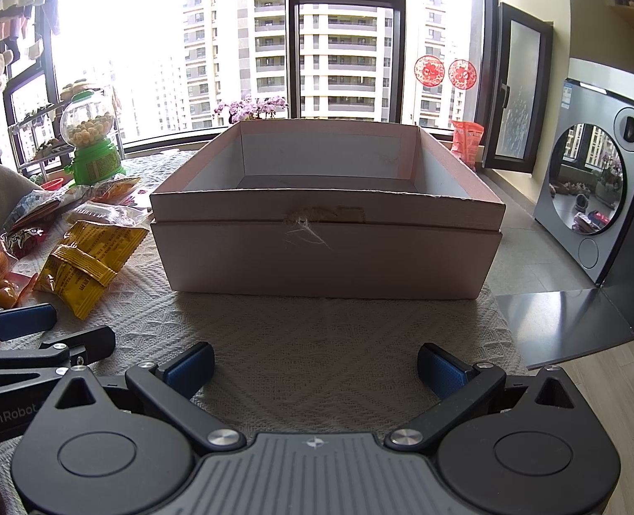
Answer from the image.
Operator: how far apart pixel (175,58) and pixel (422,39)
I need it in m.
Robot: 1.720
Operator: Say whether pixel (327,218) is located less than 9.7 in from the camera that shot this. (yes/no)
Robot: Yes.
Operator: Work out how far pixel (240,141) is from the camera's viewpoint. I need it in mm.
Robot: 307
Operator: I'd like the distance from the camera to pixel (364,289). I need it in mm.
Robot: 178
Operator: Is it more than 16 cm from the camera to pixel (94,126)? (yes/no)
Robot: Yes.
